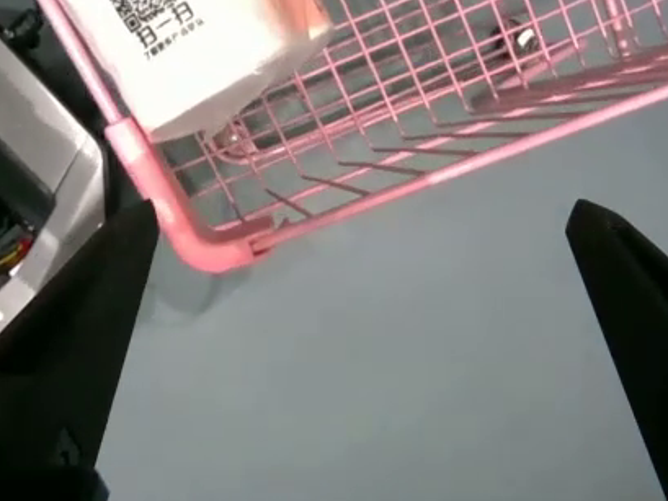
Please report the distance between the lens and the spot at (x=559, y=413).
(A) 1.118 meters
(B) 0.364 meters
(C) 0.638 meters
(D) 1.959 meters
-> (A)
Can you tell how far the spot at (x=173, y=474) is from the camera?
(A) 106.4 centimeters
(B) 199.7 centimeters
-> (A)
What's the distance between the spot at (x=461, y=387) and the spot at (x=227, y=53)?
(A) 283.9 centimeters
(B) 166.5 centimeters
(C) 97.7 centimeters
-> (C)
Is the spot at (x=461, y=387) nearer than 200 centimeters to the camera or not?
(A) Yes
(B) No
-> (A)
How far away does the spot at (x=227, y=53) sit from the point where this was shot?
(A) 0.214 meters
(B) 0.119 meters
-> (A)
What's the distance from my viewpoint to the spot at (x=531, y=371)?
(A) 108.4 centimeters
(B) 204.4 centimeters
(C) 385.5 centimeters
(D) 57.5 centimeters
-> (A)
